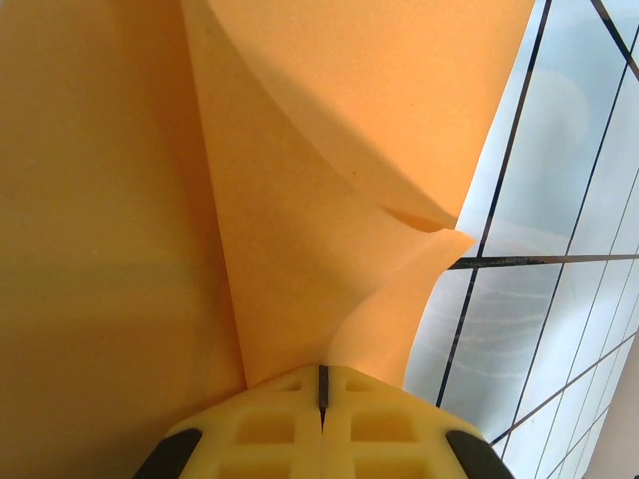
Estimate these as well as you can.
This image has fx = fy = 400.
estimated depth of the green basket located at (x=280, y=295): green basket not found
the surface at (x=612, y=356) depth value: 0.41 meters
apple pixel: not in the image
